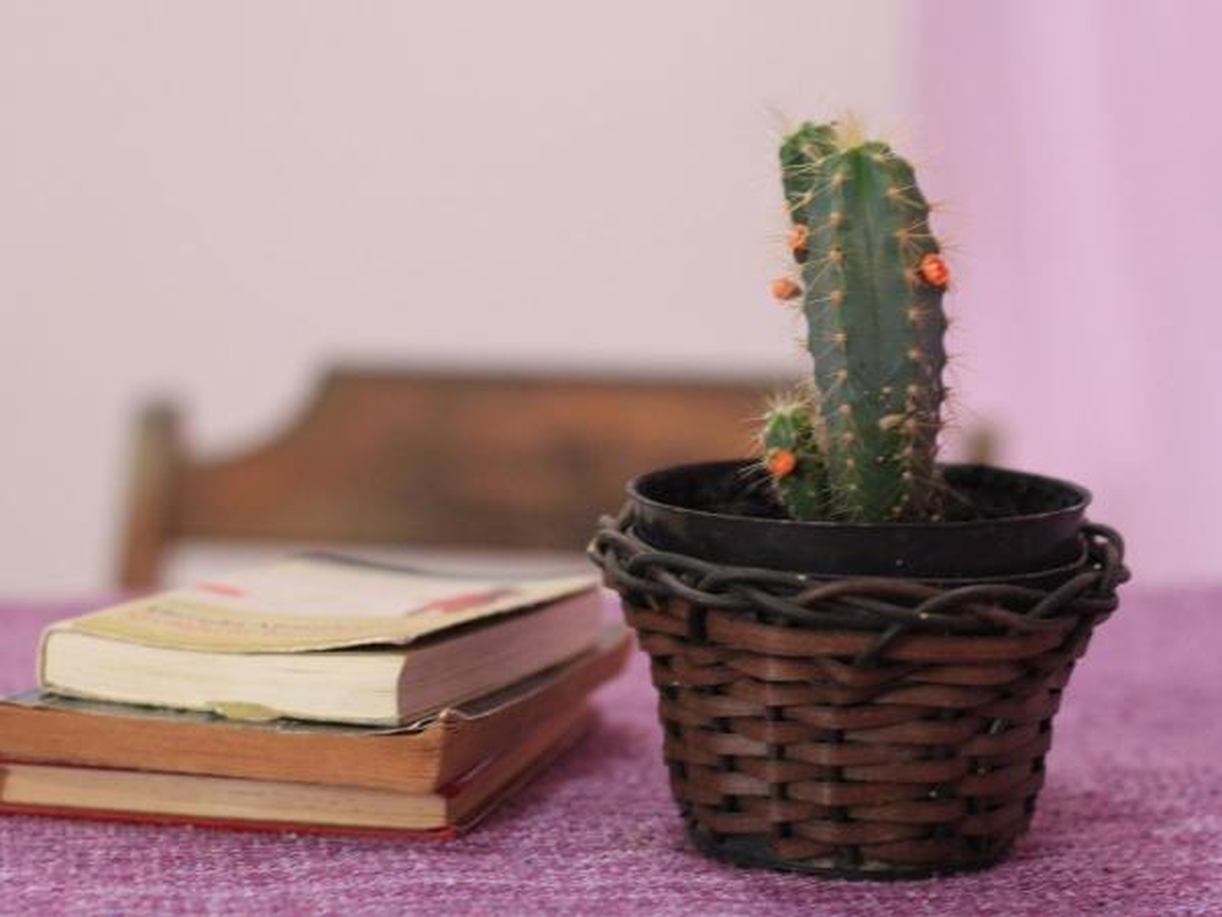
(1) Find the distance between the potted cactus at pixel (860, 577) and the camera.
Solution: approx. 71 centimeters
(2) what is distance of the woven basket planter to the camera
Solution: approx. 72 centimeters
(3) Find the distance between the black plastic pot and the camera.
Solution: approx. 72 centimeters
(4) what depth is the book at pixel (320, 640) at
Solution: approx. 79 centimeters
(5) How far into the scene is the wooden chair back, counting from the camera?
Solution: approx. 150 centimeters
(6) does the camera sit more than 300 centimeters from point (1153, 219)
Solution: no
